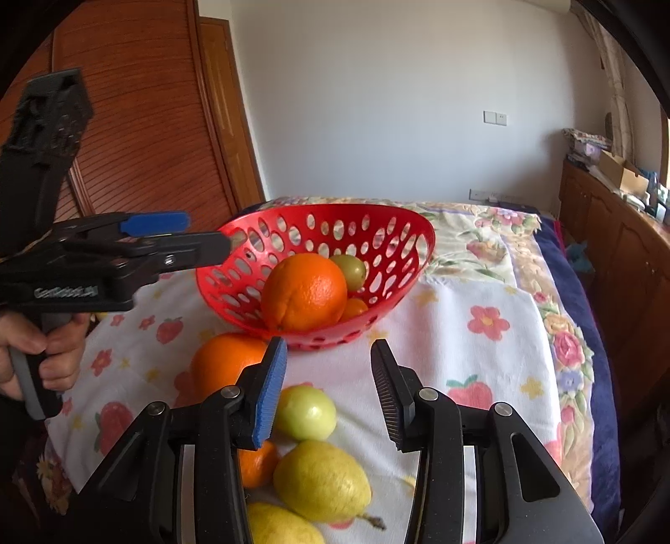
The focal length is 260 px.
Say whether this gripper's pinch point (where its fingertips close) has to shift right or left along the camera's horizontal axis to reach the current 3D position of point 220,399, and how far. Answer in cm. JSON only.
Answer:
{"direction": "left", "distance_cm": 3.6}

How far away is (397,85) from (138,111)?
1.55 metres

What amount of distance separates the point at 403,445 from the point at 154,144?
1.13m

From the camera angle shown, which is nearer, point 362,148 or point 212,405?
point 212,405

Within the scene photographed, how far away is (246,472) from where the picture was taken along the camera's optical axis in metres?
0.13

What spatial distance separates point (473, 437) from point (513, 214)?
1212 mm

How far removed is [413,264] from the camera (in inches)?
9.90

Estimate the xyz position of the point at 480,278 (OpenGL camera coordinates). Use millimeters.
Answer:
(464, -6, -699)

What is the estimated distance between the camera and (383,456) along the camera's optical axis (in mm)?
166

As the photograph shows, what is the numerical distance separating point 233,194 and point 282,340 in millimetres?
1288

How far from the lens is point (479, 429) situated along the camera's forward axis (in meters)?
0.06

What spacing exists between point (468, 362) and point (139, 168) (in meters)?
1.09

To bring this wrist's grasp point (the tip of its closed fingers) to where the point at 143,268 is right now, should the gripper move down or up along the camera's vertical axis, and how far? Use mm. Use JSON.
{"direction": "up", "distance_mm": 40}

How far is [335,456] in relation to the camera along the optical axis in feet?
0.44

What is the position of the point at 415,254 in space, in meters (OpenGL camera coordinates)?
(0.088, 0.023, -0.255)

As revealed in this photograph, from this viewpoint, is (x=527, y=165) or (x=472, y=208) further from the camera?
(x=527, y=165)

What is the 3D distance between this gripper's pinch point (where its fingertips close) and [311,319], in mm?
81

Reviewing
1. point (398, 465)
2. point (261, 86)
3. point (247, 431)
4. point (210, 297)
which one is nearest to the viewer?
point (247, 431)

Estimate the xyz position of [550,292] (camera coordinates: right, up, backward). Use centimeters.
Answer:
(68.3, -4.8, -58.3)

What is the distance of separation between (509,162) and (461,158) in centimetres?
37.7

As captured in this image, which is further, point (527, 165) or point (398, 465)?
point (527, 165)

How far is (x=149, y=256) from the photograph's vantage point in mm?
94

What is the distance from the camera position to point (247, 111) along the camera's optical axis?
5.968 ft

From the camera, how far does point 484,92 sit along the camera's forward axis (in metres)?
1.14

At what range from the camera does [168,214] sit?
17.3 centimetres

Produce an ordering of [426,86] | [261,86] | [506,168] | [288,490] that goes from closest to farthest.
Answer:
[288,490]
[426,86]
[506,168]
[261,86]

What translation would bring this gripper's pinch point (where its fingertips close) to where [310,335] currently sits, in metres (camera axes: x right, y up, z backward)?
(-0.015, -0.006, -0.055)
